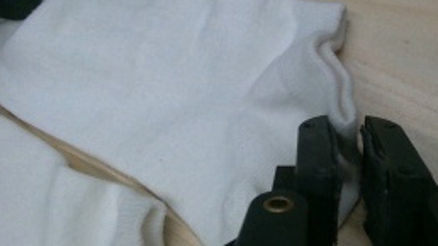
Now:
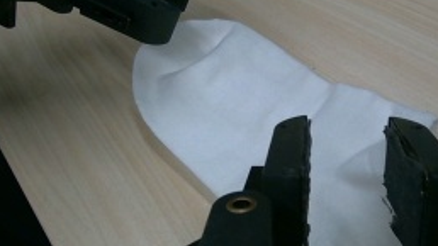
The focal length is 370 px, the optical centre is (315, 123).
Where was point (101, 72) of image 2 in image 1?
out of view
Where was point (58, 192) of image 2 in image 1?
out of view
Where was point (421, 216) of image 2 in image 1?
on the gripper
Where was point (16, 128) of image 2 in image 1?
out of view
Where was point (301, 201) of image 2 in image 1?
on the gripper
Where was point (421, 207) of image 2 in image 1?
on the gripper
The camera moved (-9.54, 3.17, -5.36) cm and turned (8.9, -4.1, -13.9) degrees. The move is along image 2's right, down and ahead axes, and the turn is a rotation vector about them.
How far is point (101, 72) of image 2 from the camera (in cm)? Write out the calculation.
In image 1: out of view, so can't triangulate
Depth by eye ≈ 23.5 cm
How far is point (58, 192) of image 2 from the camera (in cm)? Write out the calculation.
In image 1: out of view, so can't triangulate
Depth by eye ≈ 18.8 cm
